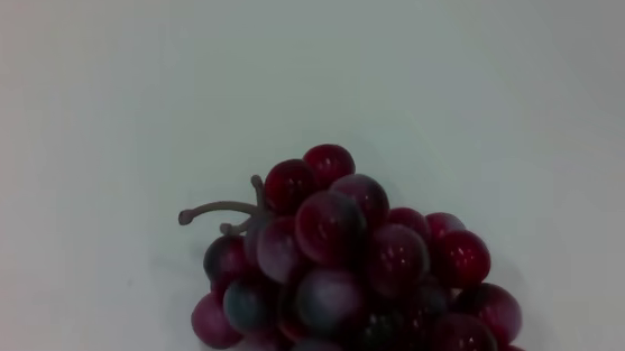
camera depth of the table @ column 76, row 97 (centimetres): 30
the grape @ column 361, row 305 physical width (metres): 0.02
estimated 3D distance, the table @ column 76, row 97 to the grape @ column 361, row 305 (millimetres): 169
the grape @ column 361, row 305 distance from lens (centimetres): 19
